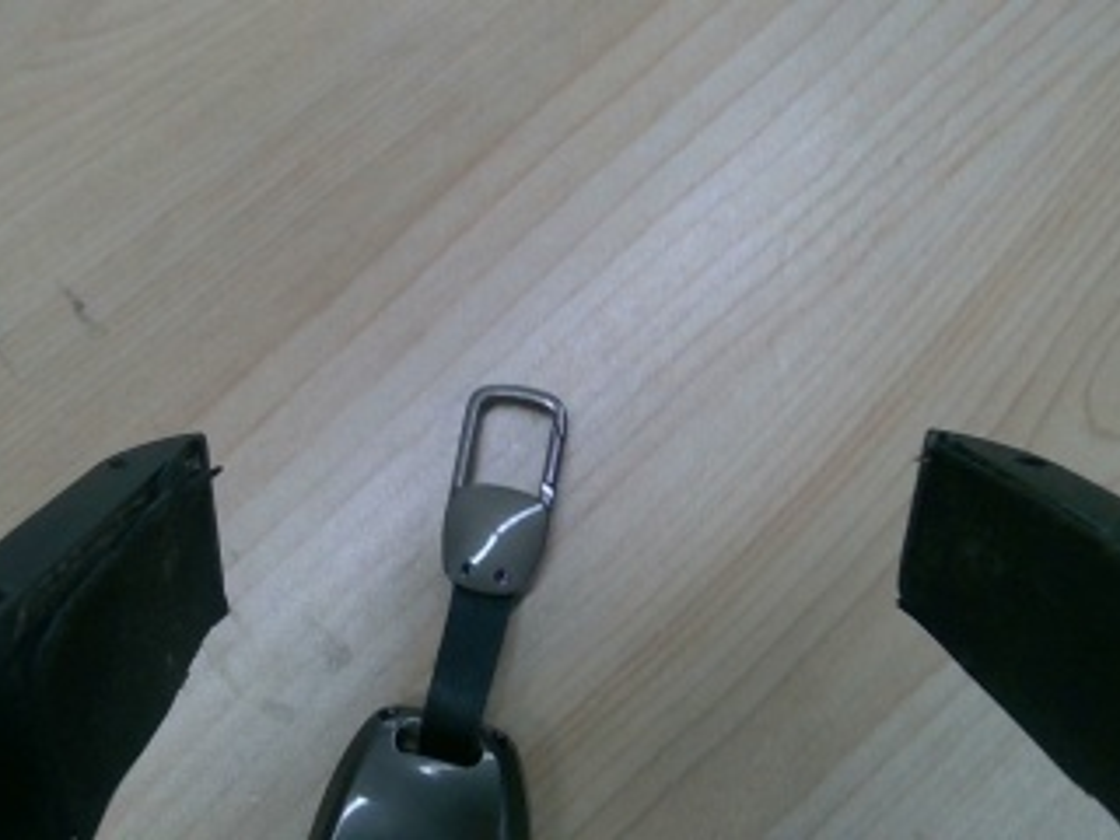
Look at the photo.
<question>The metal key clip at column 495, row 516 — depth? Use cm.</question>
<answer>15.2 centimeters</answer>
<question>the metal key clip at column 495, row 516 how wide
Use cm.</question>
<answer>2.2 centimeters</answer>
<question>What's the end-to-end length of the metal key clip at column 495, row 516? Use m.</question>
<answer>0.043 meters</answer>
